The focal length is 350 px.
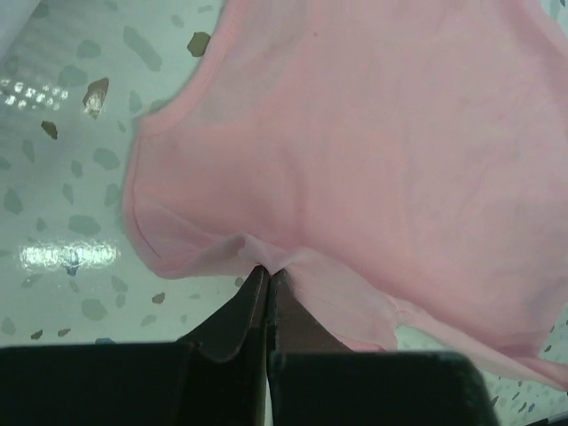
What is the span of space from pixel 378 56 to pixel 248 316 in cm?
28.3

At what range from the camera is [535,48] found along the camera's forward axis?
367 mm

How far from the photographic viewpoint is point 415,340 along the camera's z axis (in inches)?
15.61

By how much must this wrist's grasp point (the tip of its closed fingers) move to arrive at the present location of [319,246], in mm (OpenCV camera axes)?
(36, 4, 172)

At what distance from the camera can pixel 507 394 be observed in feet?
1.611

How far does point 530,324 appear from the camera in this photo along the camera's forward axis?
0.475 m

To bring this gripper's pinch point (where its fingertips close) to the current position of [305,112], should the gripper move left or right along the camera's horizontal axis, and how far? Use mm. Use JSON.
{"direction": "right", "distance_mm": 21}

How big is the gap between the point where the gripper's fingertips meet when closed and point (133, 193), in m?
0.154

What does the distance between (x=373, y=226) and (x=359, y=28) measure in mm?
176

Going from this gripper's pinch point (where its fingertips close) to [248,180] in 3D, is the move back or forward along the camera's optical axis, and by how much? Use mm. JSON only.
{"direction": "forward", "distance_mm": 134}

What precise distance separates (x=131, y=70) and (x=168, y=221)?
0.109 meters

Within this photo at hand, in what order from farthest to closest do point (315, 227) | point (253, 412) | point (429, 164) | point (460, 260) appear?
point (460, 260) → point (429, 164) → point (315, 227) → point (253, 412)

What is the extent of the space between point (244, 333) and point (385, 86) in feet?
0.947

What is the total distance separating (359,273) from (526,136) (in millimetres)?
255

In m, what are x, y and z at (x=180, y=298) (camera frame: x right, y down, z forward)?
(-0.089, 0.068, 0.282)

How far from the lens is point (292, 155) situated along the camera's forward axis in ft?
0.955

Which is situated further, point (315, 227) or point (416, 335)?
point (416, 335)

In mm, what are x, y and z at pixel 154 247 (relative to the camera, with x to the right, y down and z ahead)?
(-103, 24, 263)

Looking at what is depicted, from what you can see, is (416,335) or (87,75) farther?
(416,335)

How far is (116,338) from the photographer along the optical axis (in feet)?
0.887

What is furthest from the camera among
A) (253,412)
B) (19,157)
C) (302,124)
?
(302,124)

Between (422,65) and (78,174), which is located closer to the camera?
(78,174)

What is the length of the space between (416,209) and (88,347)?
13.93 inches

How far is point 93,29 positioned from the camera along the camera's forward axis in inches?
8.74

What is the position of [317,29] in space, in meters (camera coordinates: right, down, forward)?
(0.022, -0.149, 0.276)

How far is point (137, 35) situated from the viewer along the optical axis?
9.12 inches

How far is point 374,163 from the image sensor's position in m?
0.323
